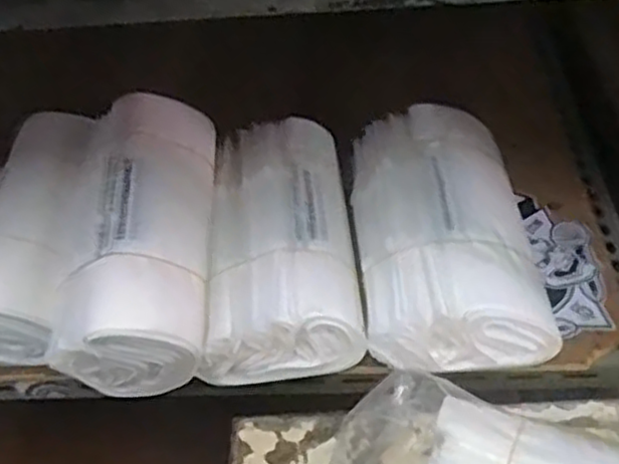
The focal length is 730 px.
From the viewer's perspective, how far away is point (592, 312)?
2.203 ft

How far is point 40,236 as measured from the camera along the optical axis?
2.140 feet

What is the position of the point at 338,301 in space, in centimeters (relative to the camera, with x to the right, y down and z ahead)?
(2.4, 5.8, 60.3)

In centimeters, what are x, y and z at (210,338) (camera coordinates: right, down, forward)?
(-8.2, 8.9, 60.4)

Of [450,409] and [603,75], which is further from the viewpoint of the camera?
[603,75]

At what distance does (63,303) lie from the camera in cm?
59.9

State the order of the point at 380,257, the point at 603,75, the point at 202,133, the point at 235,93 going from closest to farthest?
the point at 380,257
the point at 202,133
the point at 603,75
the point at 235,93

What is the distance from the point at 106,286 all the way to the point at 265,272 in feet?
0.430

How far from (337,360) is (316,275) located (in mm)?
80

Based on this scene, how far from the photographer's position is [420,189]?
65.2 centimetres

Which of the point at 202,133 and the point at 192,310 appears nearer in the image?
the point at 192,310

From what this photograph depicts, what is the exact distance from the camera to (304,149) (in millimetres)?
722

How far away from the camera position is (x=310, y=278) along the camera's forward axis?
1.997 ft

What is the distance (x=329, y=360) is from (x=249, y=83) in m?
0.425

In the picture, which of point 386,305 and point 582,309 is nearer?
point 386,305

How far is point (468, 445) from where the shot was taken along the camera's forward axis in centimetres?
52.0

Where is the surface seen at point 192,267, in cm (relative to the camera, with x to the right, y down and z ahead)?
(-10.0, 3.1, 62.4)

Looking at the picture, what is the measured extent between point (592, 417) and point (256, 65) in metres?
0.550

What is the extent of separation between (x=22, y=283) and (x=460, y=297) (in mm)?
360

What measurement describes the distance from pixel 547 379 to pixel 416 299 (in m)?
0.177

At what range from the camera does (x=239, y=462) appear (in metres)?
0.639

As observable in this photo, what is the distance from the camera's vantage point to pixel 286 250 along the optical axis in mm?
623

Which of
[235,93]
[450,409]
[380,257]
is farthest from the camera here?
[235,93]
